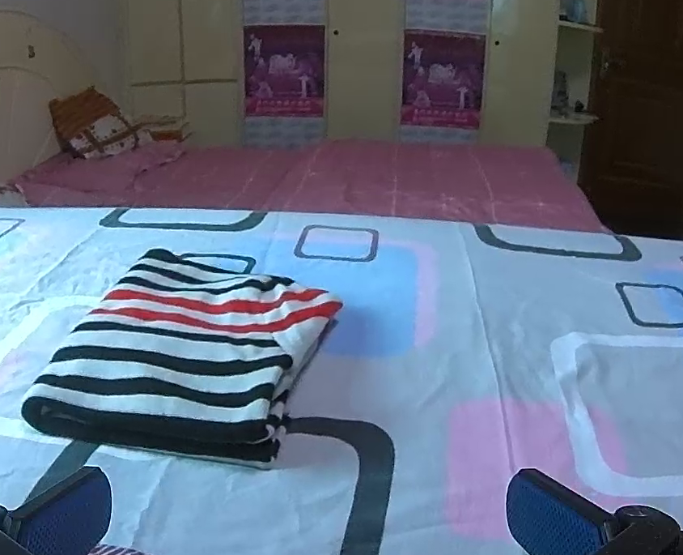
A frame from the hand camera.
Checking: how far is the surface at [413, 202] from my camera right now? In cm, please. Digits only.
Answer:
156
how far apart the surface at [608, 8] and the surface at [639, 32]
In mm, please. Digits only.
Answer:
214
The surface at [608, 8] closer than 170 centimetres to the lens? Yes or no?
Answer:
no
